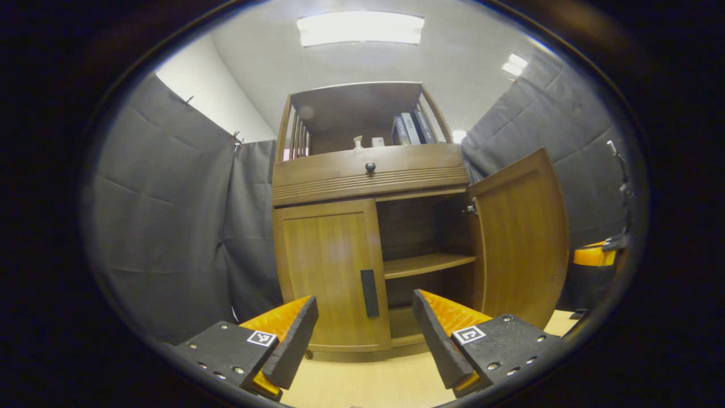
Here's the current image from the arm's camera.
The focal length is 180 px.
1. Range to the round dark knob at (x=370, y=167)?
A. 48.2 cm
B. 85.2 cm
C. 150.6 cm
A
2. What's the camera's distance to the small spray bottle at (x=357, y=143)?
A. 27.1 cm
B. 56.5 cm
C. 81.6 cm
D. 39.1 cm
C
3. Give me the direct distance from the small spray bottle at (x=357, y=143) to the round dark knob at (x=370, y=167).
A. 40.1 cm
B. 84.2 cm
A
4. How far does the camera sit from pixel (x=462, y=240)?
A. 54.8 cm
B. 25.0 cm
A
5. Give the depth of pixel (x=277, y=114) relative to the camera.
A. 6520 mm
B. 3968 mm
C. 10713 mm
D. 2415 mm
D
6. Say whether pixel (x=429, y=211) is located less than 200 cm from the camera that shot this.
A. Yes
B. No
A
